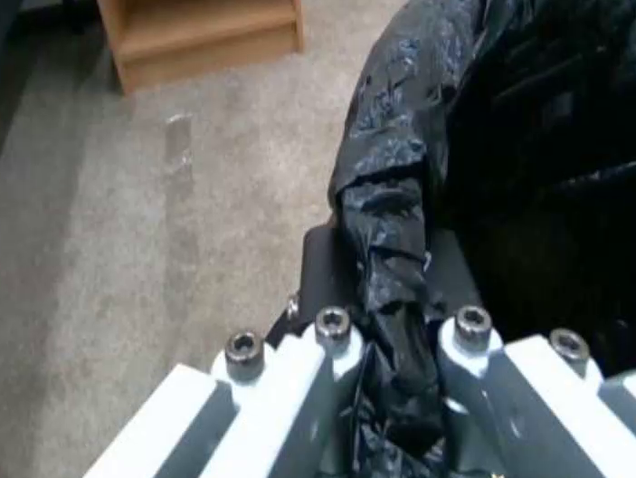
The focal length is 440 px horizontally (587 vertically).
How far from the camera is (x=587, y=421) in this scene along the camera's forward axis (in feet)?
0.213

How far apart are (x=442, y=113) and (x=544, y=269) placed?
126mm

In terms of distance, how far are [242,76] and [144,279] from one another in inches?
17.61

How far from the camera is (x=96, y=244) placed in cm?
67.2

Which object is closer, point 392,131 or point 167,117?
point 392,131

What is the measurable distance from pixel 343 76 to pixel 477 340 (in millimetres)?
877

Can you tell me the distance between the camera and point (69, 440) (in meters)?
0.496

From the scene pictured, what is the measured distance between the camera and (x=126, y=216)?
703 mm

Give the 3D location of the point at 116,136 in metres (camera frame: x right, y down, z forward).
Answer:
(-0.381, -0.146, 0.839)

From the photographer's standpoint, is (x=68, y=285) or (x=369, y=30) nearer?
(x=68, y=285)

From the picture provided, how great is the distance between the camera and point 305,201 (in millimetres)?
698

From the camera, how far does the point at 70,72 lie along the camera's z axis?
100.7cm

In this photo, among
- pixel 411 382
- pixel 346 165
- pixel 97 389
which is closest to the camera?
pixel 411 382

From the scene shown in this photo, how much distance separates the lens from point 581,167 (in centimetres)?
18.9

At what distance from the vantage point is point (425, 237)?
0.342 feet

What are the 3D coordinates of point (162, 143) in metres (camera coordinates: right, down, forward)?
(-0.286, -0.132, 0.816)

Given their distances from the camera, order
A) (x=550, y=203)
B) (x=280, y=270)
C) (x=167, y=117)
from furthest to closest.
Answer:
(x=167, y=117) → (x=280, y=270) → (x=550, y=203)

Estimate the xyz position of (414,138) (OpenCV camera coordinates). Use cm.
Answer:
(2.4, -1.8, 10.6)

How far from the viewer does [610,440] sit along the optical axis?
2.44 inches

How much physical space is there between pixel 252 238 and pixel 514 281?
0.484m

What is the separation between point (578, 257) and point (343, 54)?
829mm

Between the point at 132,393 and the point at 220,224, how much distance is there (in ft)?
0.744
